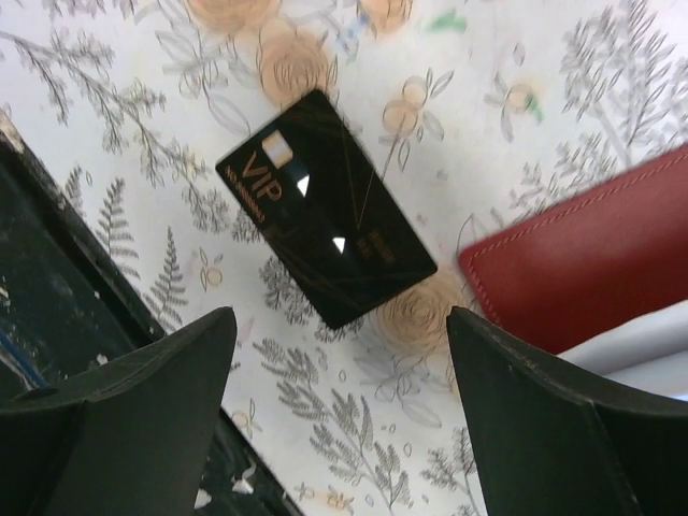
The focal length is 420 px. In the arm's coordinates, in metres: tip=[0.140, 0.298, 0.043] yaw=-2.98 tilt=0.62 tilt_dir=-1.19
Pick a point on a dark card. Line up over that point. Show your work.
Dark card: at (302, 176)
Spot straight below the gripper: (351, 291)
Error right in the image ≈ -0.020 m
Error up in the image ≈ 0.048 m
Image right, in the arm's axes = (cos(yaw), sin(yaw)) = (cos(-2.98), sin(-2.98)) = (-0.987, -0.161)
Image up, in the arm's axes = (-sin(yaw), cos(yaw)) = (0.161, -0.987)
Move = error right · image right + error up · image up = -0.020 · (-0.987, -0.161) + 0.048 · (0.161, -0.987) = (0.027, -0.044) m
New position = tip + move = (0.140, 0.298) + (0.027, -0.044) = (0.167, 0.254) m
Length of the move = √(0.027² + (-0.044)²) = 0.052 m
Already lined up (within 0.02 m)? 0.052 ≥ 0.02, so no
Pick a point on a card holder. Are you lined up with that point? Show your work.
Card holder: at (598, 262)
Spot straight below the gripper: (351, 291)
Error right in the image ≈ 0.093 m
Error up in the image ≈ 0.017 m
Image right, in the arm's axes = (cos(yaw), sin(yaw)) = (cos(-2.98), sin(-2.98)) = (-0.987, -0.161)
Image up, in the arm's axes = (-sin(yaw), cos(yaw)) = (0.161, -0.987)
Move = error right · image right + error up · image up = 0.093 · (-0.987, -0.161) + 0.017 · (0.161, -0.987) = (-0.089, -0.032) m
New position = tip + move = (0.140, 0.298) + (-0.089, -0.032) = (0.051, 0.266) m
Length of the move = √((-0.089)² + (-0.032)²) = 0.095 m
Lined up (within 0.02 m)? 0.095 ≥ 0.02, so no
